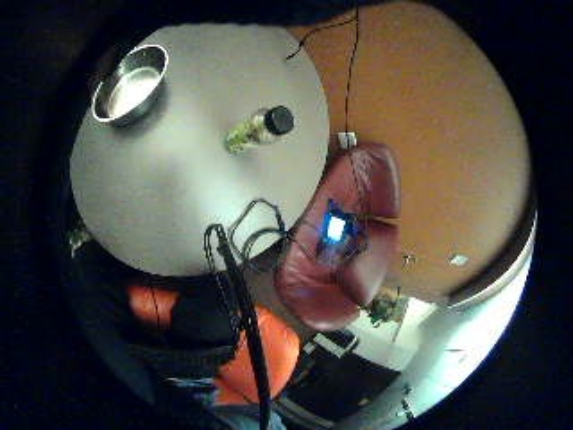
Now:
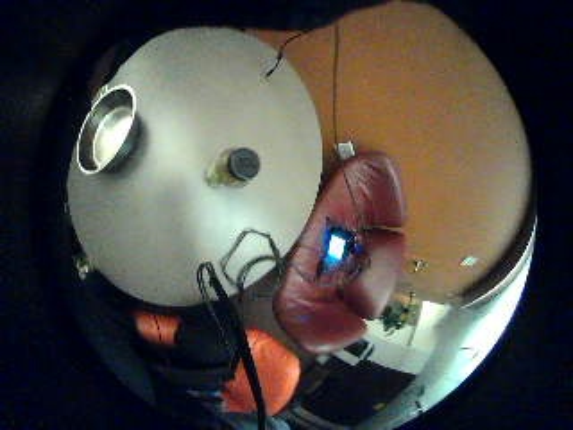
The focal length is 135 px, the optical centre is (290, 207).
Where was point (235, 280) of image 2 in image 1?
[240, 249]
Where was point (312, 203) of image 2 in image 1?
[316, 183]
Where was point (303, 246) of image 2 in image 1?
[306, 223]
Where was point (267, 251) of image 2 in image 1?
[273, 223]
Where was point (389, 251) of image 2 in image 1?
[382, 242]
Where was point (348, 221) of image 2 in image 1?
[348, 204]
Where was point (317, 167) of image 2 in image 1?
[324, 149]
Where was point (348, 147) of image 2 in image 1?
[351, 137]
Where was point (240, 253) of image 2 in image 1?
[248, 222]
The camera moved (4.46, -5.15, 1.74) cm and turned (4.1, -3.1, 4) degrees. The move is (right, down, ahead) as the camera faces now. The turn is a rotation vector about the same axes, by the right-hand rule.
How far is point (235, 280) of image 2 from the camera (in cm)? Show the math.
Same point in image 1: (240, 249)
Lens distortion: too large to triangulate
Depth ≈ 33.3 cm
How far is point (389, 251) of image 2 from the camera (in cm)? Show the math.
Same point in image 1: (382, 242)
Lens distortion: too large to triangulate
Depth ≈ 64.9 cm
